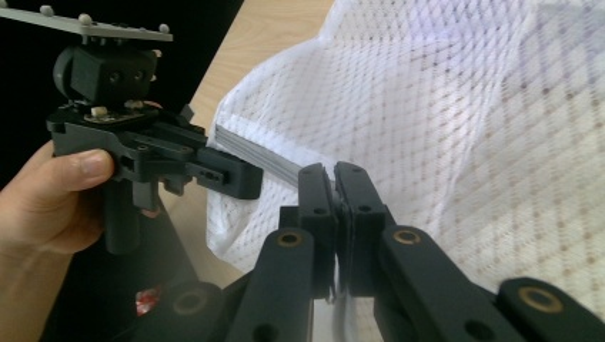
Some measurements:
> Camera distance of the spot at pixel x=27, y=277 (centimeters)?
20.4 centimeters
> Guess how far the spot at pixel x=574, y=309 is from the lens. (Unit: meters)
0.050 meters
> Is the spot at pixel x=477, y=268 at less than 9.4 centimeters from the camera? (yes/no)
no
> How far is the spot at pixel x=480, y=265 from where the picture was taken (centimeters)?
12.4 centimeters
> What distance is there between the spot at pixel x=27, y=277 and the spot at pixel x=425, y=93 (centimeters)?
27.5 centimeters
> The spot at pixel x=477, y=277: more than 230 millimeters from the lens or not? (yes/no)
no
